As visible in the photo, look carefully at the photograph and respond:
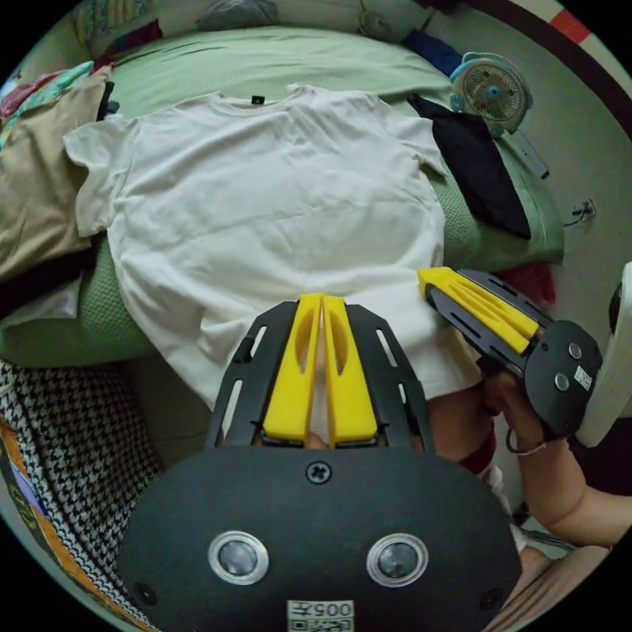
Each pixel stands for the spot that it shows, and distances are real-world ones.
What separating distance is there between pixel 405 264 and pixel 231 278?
8.42 inches

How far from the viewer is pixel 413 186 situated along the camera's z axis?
0.267 metres

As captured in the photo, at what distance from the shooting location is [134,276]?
0.190 m

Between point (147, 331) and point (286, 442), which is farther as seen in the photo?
point (147, 331)

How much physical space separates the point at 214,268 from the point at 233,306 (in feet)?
0.150

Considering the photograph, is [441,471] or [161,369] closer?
[441,471]

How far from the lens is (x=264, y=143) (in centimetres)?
23.6

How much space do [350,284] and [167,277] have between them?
0.205 m

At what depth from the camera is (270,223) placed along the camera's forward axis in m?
0.226

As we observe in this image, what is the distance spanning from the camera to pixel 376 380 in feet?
0.253

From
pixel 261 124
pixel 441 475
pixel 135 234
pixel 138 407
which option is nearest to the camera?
pixel 441 475

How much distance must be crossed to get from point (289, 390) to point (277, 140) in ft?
1.053

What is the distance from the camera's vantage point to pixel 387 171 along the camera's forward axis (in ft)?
0.864

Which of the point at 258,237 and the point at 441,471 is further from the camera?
the point at 258,237

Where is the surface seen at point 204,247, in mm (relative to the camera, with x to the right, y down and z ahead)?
(-123, -74, 213)

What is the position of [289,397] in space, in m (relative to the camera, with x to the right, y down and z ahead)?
(-0.009, 0.029, 0.072)

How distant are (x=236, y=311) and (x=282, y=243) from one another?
0.090 meters

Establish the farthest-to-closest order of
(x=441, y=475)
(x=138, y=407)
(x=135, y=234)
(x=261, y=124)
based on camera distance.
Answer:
(x=138, y=407) → (x=261, y=124) → (x=135, y=234) → (x=441, y=475)

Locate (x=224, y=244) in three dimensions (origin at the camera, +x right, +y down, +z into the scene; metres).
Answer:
(-0.100, -0.078, 0.217)

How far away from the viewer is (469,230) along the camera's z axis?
287 millimetres

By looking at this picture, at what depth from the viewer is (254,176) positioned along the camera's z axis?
228 millimetres

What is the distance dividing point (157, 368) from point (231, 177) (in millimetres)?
589

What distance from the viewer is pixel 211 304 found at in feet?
0.703
